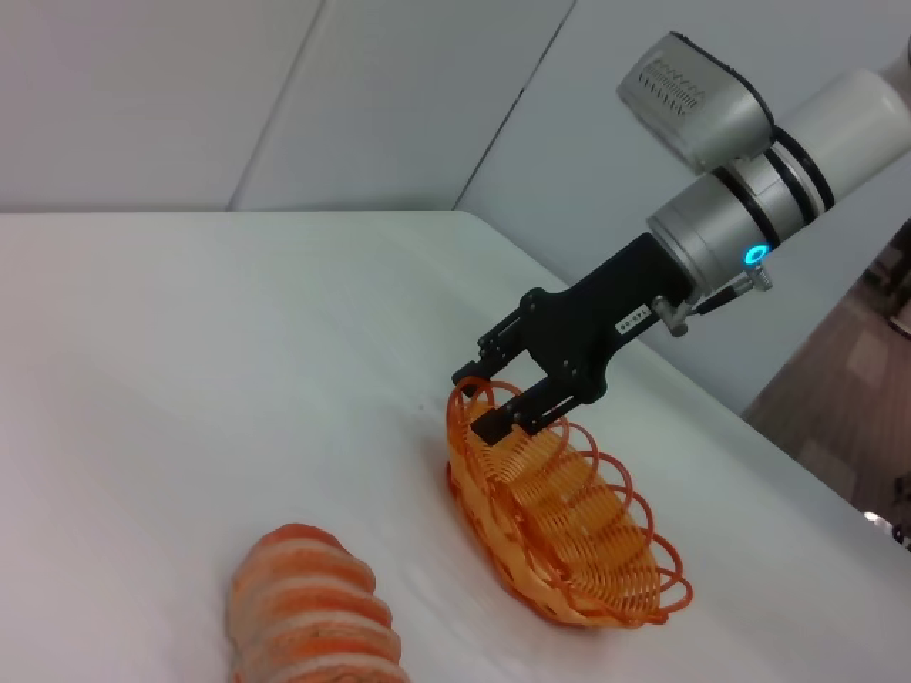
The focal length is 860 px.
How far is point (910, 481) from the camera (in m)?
2.763
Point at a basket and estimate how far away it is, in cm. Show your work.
Pixel: (564, 541)
Opposite edges: (474, 379), (627, 627)
Span in pixels = sqrt((627 - 474)^2 + (627 - 379)^2) = 291 px
Real span: about 15.0 cm
Distance = focal length * real span / span in pixels = 860 * 15.0 / 291 = 44.3 cm
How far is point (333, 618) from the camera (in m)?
0.312
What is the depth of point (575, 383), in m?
0.444
